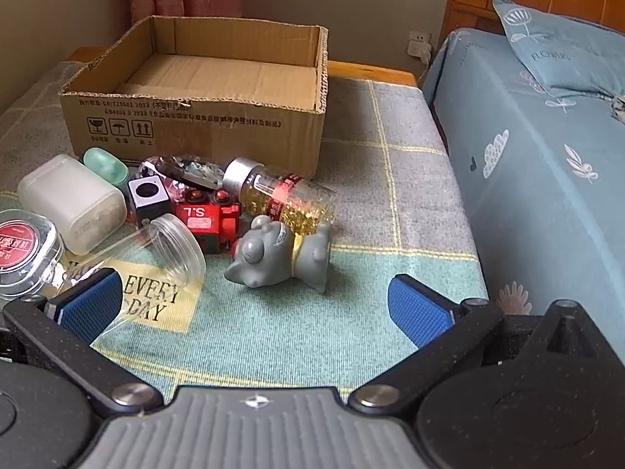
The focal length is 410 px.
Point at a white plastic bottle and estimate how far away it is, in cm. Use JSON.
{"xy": [83, 205], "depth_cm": 30.3}
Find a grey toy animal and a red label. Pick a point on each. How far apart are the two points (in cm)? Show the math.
Grey toy animal: at (262, 258), depth ≈ 28.1 cm
Red label: at (9, 243), depth ≈ 26.6 cm
Gap across the image ≈ 18.9 cm
Depth gap = 28.1 - 26.6 = 1.5 cm
Straight-line distance = √(gap across the image² + depth gap²) = √(18.9² + 1.5²) = 19.0 cm
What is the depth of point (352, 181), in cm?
39.6
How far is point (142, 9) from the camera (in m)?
0.793
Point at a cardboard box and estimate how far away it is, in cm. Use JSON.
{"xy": [130, 99], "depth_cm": 35.3}
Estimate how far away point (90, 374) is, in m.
0.061
